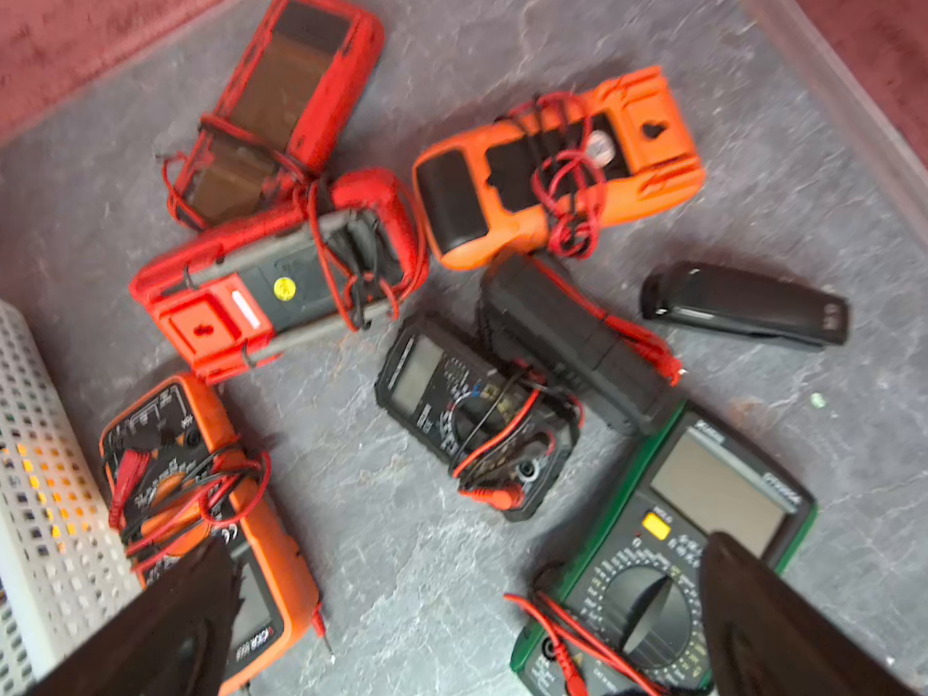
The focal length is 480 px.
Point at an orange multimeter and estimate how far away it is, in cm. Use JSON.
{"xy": [173, 426], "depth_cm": 30.4}
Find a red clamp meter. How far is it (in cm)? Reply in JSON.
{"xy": [273, 126], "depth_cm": 33.2}
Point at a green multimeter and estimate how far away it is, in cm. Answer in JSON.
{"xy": [702, 486], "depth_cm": 26.2}
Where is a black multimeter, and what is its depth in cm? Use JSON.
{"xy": [445, 391], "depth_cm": 28.1}
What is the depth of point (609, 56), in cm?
34.6
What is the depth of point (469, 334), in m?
0.326
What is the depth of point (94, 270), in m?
0.381
